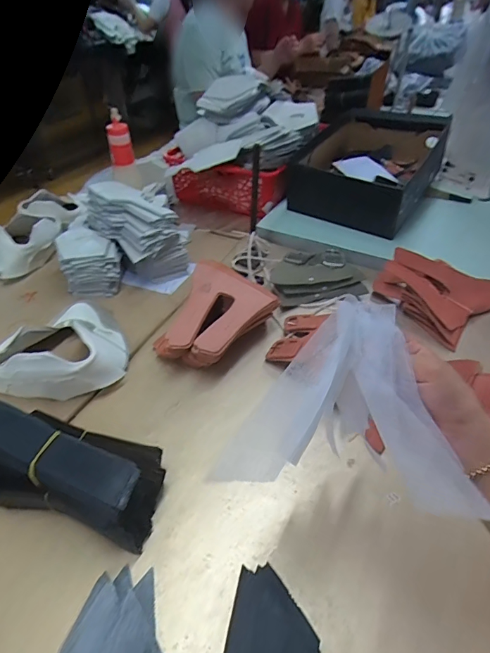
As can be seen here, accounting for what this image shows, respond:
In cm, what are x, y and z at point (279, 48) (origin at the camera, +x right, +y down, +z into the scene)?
(12.6, -100.5, 152.1)

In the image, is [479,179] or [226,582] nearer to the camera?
[226,582]

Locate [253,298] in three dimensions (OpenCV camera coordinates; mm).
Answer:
(13, -45, 656)

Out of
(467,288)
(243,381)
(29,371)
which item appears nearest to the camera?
(29,371)

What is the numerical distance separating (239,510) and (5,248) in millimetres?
629

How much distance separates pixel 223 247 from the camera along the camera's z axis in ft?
2.957

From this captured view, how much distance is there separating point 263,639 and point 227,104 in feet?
2.977

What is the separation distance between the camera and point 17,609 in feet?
1.309

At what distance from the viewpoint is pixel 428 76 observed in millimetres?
1491

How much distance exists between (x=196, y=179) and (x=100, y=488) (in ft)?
2.445

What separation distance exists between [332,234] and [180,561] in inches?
26.68

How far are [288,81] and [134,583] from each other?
73.01 inches

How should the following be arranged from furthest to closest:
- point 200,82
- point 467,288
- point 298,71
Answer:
point 298,71
point 200,82
point 467,288

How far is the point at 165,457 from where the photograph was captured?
508mm

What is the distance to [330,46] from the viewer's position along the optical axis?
202.7 cm

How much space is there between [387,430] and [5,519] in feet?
1.338

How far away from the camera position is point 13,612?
39.7 centimetres

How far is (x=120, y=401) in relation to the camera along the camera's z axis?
578 mm

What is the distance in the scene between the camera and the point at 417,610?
0.388m

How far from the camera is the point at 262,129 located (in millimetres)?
958

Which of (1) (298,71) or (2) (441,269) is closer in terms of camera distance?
(2) (441,269)

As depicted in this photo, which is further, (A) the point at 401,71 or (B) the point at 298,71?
(B) the point at 298,71

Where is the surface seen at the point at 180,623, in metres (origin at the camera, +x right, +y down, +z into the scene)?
(-0.059, 0.272, 0.384)
